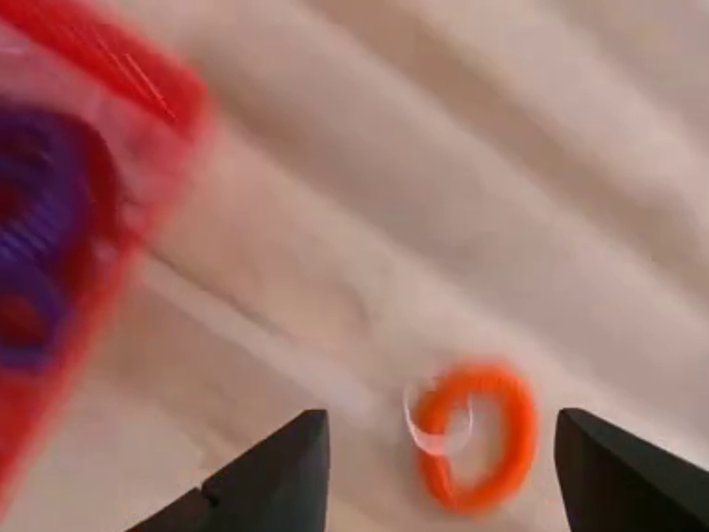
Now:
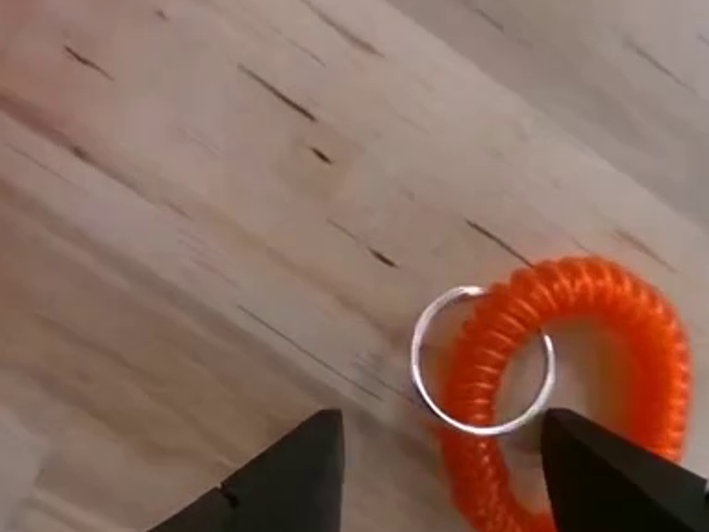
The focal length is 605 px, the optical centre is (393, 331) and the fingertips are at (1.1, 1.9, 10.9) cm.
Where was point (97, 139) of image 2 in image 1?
[255, 308]
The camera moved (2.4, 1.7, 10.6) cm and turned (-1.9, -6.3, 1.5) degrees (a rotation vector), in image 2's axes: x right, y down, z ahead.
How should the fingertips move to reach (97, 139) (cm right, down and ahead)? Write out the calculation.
Match in image 1: (255, 308)
Lens distortion: small
With the camera's turn undone = (255, 308) rotated by (1.9, 6.3, -1.5) degrees = (323, 291)
Disparity in x = 323 − 97 = 226 px
Pixels from centre = 323 − 393 = -70 px
Depth = (focal length × move right − pixels from centre × move ahead) ÷ disparity = (605 × 2.4 − (-70) × 10.6) ÷ 226 = (1452 − (-742)) ÷ 226 = 2194 ÷ 226 = 9.7 cm
Right of the camera = (x − centre x) × depth ÷ focal length = (97 − 393) × 9.7 ÷ 605 = -4.7 cm
Down from the camera = (y − centre y) × depth ÷ focal length = (139 − 331) × 9.7 ÷ 605 = -3.1 cm
Offset = (right, down, depth) − fingertips = (-4.7, -3.1, 9.7) − (1.1, 1.9, 10.9) = (-5.8, -5.0, -1.2) cm
If I closed now, would that point be between the fingertips? no
